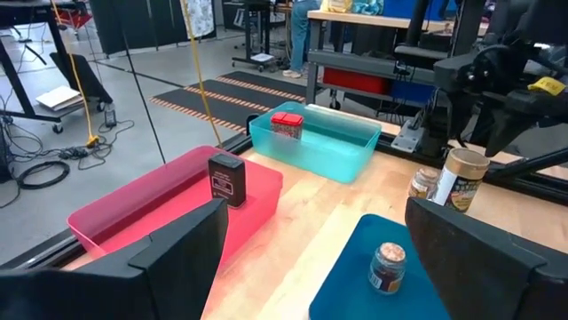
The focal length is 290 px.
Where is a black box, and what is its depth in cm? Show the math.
Location: (227, 179)
Opposite edges: (210, 180), (245, 180)
Span in pixels = 245 - 210 = 35 px
True span ≈ 6.1 cm
Distance from the camera = focal length × true span / span in pixels = 290 × 6.1 / 35 = 50.5 cm
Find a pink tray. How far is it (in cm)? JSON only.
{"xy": [133, 212], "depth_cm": 44.7}
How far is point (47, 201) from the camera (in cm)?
176.6
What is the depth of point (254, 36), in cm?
492.5
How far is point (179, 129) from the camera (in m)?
2.692
